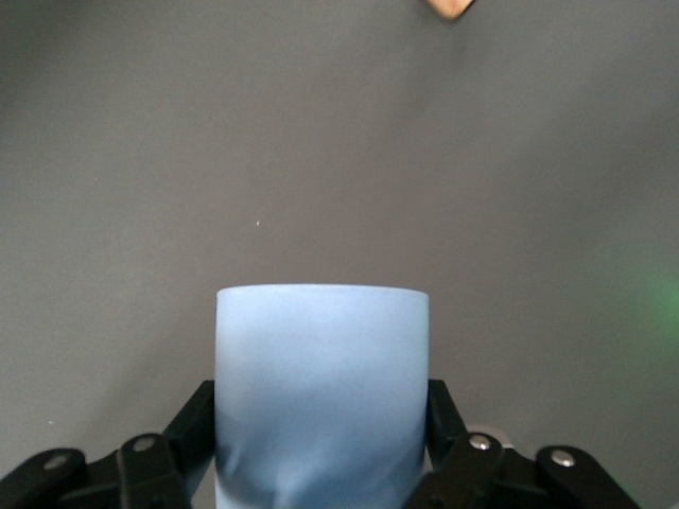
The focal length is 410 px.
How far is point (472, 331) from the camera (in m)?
0.528
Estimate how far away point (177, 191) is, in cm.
50.0
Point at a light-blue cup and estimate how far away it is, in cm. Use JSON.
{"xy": [321, 363], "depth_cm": 10.7}
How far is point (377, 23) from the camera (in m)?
0.448
